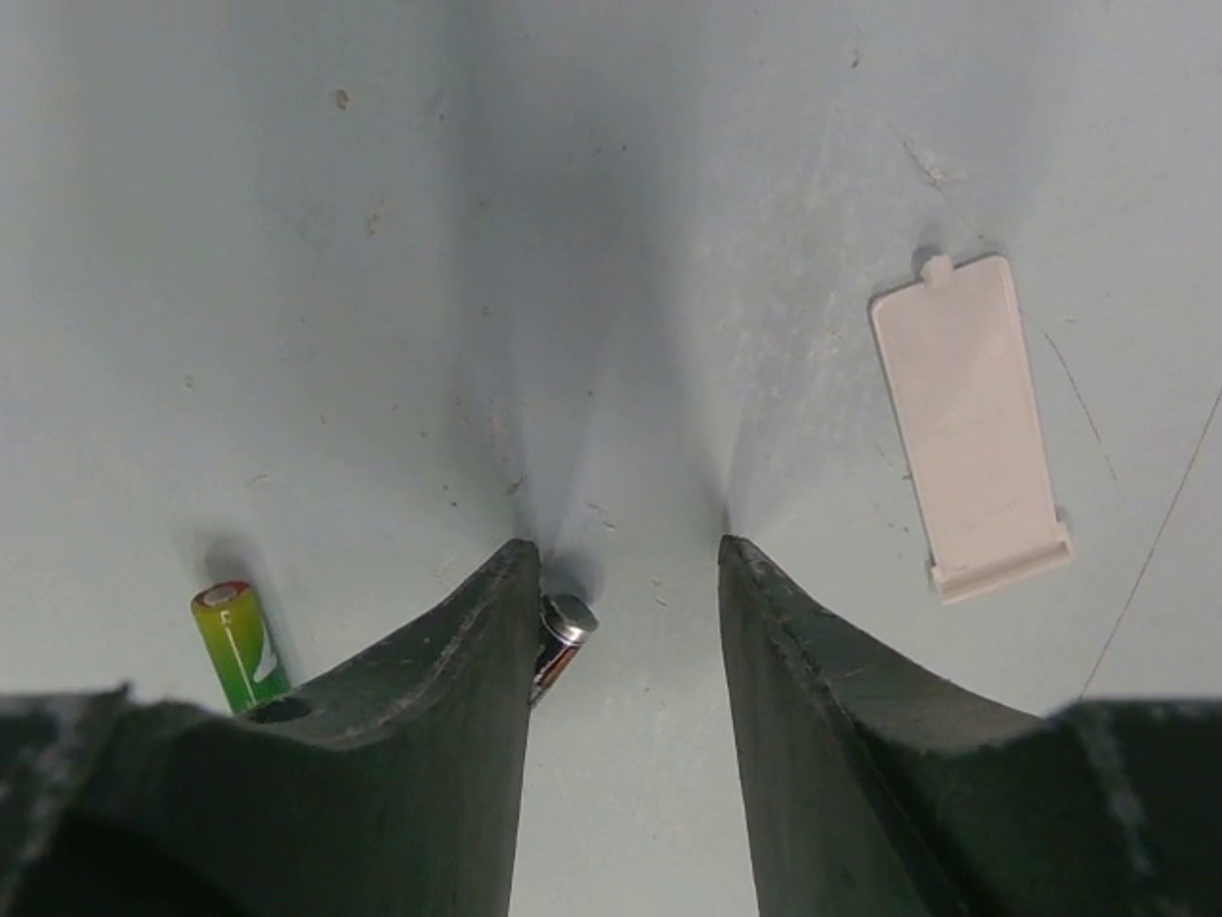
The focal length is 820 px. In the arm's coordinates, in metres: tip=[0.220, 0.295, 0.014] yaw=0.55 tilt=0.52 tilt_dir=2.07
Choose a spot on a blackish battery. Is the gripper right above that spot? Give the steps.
Blackish battery: pixel (566, 616)
Going straight down, the gripper lands at: (627, 547)
Gap right in the image ≈ -0.012 m
Gap up in the image ≈ -0.012 m
Image right, in the arm's axes = (cos(yaw), sin(yaw)) = (cos(0.55), sin(0.55)) = (0.853, 0.523)
Image up, in the arm's axes = (-sin(yaw), cos(yaw)) = (-0.523, 0.853)
Move = gap right · image right + gap up · image up = -0.012 · (0.853, 0.523) + (-0.012) · (-0.523, 0.853) = (-0.004, -0.017) m
New position = tip + move = (0.220, 0.295) + (-0.004, -0.017) = (0.216, 0.278) m
Length of the move = √((-0.004)² + (-0.017)²) = 0.017 m
Lined up (within 0.02 m)? 0.017 < 0.02, so yes
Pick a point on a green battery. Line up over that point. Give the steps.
Green battery: pixel (228, 612)
Going straight down, the gripper lands at: (627, 547)
Gap right in the image ≈ -0.071 m
Gap up in the image ≈ -0.007 m
Image right, in the arm's axes = (cos(yaw), sin(yaw)) = (cos(0.55), sin(0.55)) = (0.853, 0.523)
Image up, in the arm's axes = (-sin(yaw), cos(yaw)) = (-0.523, 0.853)
Move = gap right · image right + gap up · image up = -0.071 · (0.853, 0.523) + (-0.007) · (-0.523, 0.853) = (-0.057, -0.043) m
New position = tip + move = (0.220, 0.295) + (-0.057, -0.043) = (0.163, 0.252) m
Length of the move = √((-0.057)² + (-0.043)²) = 0.071 m
Lined up before the move (within 0.02 m)? 0.071 ≥ 0.02, so no
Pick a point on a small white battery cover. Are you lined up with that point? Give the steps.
Small white battery cover: pixel (948, 325)
Going straight down, the gripper lands at: (627, 547)
Gap right in the image ≈ 0.054 m
Gap up in the image ≈ 0.041 m
Image right, in the arm's axes = (cos(yaw), sin(yaw)) = (cos(0.55), sin(0.55)) = (0.853, 0.523)
Image up, in the arm's axes = (-sin(yaw), cos(yaw)) = (-0.523, 0.853)
Move = gap right · image right + gap up · image up = 0.054 · (0.853, 0.523) + 0.041 · (-0.523, 0.853) = (0.025, 0.063) m
New position = tip + move = (0.220, 0.295) + (0.025, 0.063) = (0.245, 0.358) m
Length of the move = √(0.025² + 0.063²) = 0.068 m
Lined up (within 0.02 m)? 0.068 ≥ 0.02, so no
